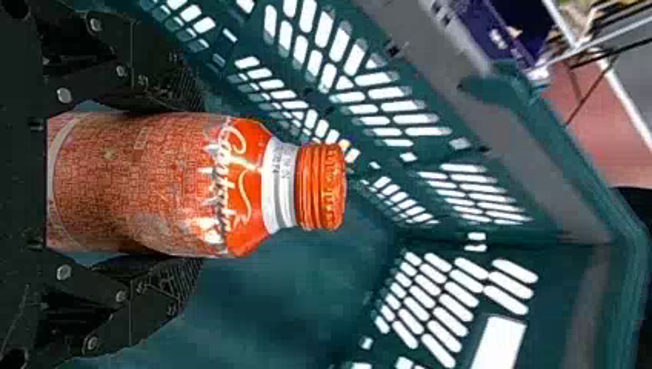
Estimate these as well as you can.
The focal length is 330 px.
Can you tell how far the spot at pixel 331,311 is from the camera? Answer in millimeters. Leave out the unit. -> 386
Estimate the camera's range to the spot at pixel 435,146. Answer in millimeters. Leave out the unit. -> 249
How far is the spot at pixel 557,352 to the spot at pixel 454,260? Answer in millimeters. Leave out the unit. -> 126
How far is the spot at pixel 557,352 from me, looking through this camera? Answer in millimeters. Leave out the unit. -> 220
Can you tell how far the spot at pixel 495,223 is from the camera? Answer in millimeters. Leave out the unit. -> 294
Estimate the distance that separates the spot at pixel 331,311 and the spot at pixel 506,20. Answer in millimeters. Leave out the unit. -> 1573
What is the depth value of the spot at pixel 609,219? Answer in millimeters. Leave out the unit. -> 218
